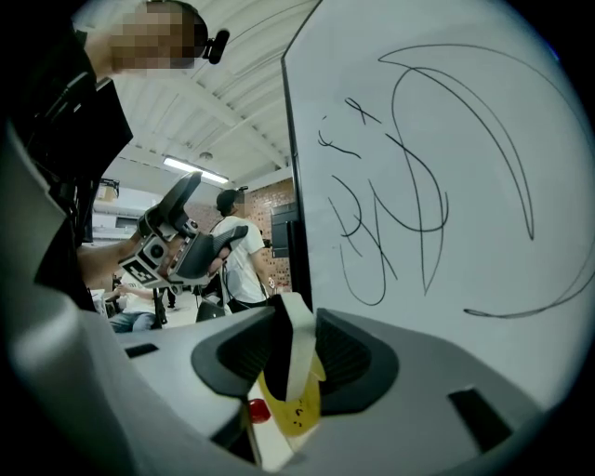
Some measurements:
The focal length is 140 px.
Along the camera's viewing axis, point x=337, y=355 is 7cm out.
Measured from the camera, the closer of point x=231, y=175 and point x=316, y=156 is point x=316, y=156.
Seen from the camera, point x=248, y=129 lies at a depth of 171cm.
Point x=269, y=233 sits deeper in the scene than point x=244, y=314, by 273cm.
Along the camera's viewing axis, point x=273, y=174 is 288cm out.
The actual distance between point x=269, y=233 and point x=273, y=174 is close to 130cm.
